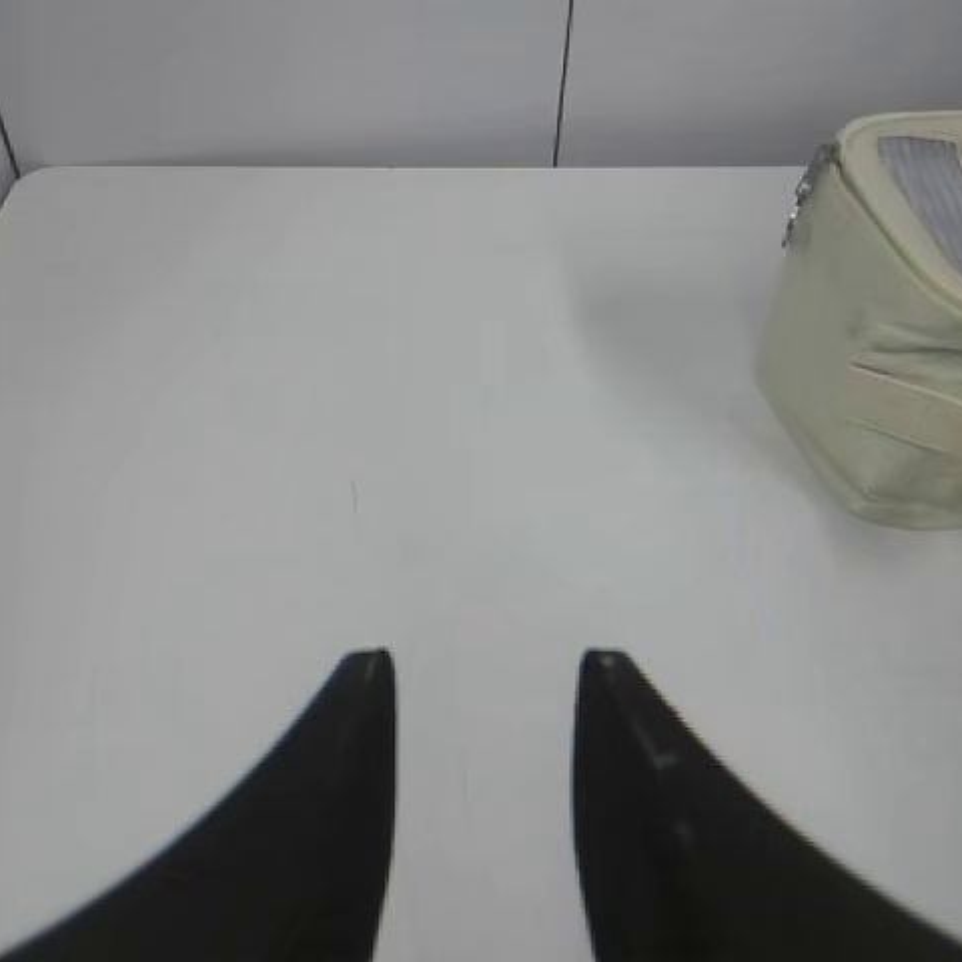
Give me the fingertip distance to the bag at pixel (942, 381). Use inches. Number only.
10.6
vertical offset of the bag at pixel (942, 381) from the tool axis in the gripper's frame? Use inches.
down 0.8
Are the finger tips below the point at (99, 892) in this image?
no
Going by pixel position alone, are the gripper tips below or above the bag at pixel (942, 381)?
below
